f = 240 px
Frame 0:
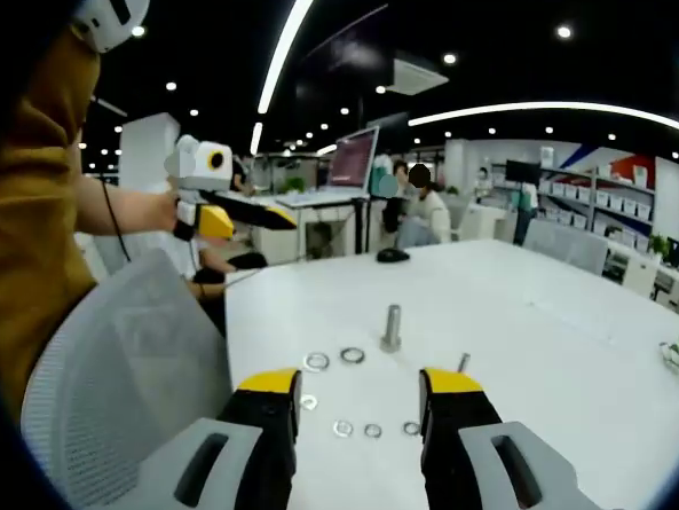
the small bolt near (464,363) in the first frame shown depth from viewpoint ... 0.7 feet
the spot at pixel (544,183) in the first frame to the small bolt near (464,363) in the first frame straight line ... 15.8 feet
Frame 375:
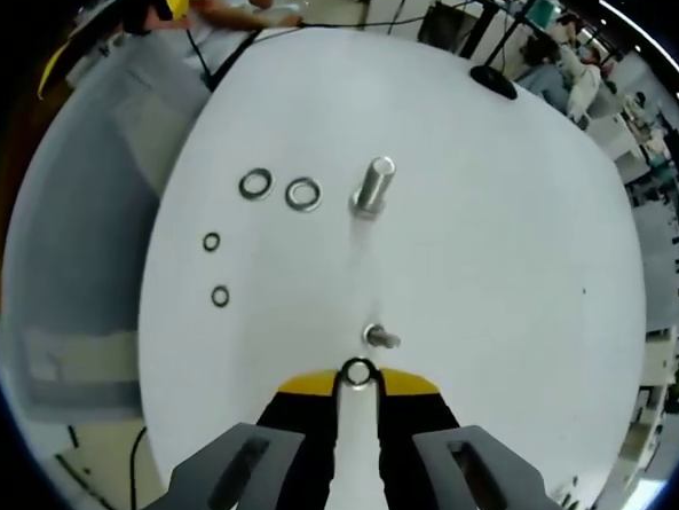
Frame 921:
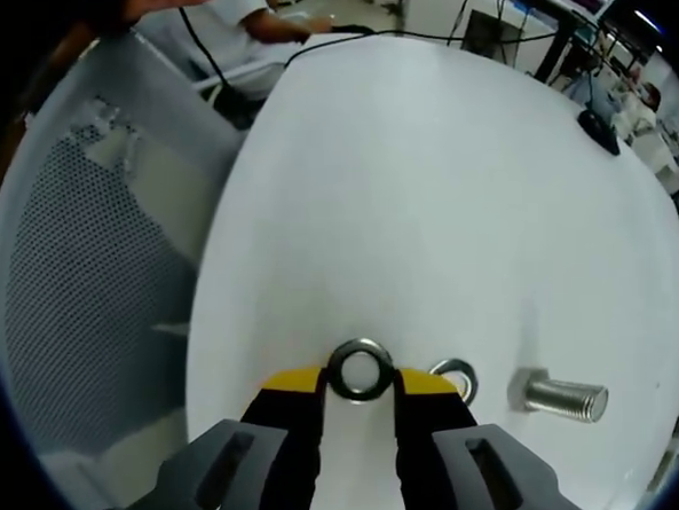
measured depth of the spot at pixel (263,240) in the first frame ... 7.6 feet
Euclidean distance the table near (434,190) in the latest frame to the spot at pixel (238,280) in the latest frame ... 0.4 feet
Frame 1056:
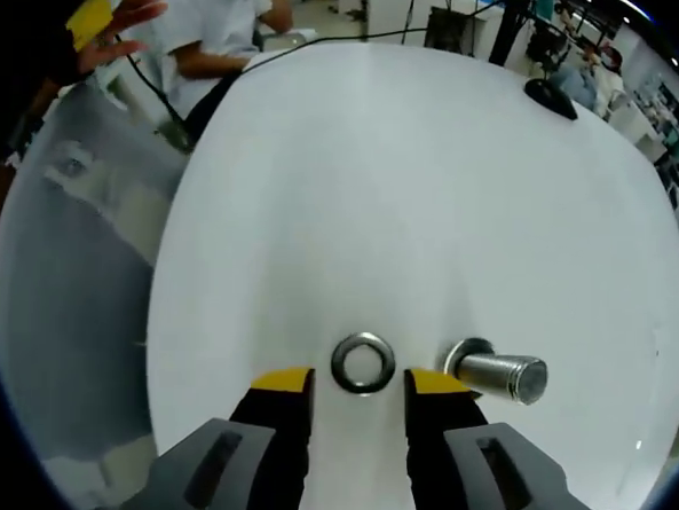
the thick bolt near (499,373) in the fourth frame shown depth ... 0.2 feet
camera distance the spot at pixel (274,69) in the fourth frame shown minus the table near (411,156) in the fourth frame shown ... 0.2 feet
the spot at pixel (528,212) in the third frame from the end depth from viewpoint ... 0.8 feet
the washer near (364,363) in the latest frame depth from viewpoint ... 0.4 feet
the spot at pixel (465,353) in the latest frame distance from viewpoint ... 0.4 feet
